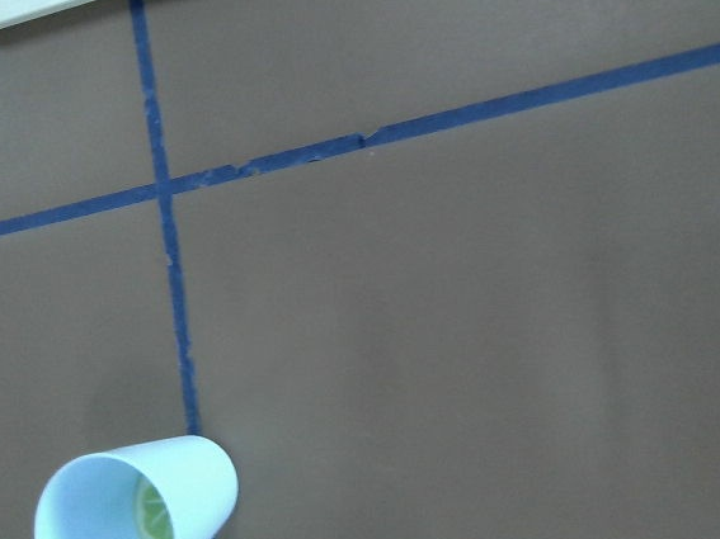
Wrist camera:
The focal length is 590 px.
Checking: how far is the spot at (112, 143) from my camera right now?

37.2 centimeters

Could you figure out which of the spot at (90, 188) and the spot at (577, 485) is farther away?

The spot at (90, 188)

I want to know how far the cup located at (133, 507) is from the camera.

32.7 centimeters

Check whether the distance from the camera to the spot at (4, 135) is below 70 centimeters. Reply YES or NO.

YES

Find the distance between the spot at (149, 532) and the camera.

32.5 centimeters

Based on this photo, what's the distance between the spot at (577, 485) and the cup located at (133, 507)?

24.0 centimeters

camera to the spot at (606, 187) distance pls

30.1 centimeters

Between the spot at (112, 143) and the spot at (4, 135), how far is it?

8.5 centimeters

